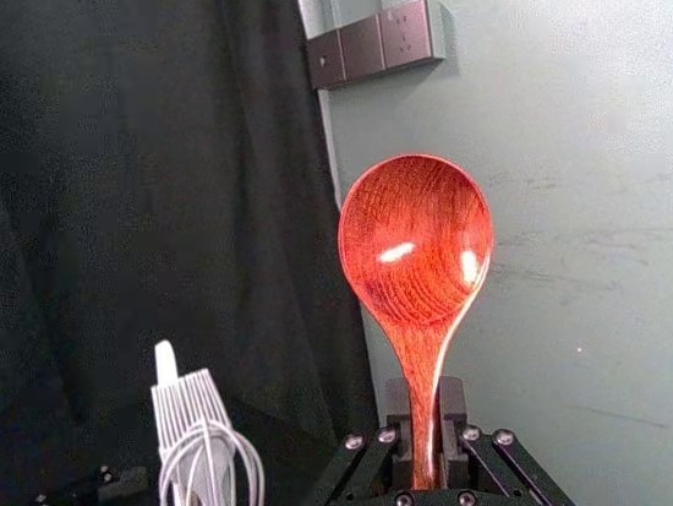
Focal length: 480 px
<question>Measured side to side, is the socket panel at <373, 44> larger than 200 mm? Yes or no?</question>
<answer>no</answer>
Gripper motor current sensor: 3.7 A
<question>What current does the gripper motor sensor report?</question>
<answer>3.7 A</answer>
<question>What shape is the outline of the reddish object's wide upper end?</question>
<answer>Round, slightly oval</answer>
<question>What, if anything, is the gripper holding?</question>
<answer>The gripper is holding a reddish-brown wooden spoon by its handle.</answer>
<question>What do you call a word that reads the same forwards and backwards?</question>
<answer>A palindrome</answer>
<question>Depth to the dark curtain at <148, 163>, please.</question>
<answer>It's about 765 mm away.</answer>
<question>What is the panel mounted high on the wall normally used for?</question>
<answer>It is normally used for plugging in electrical devices to get power.</answer>
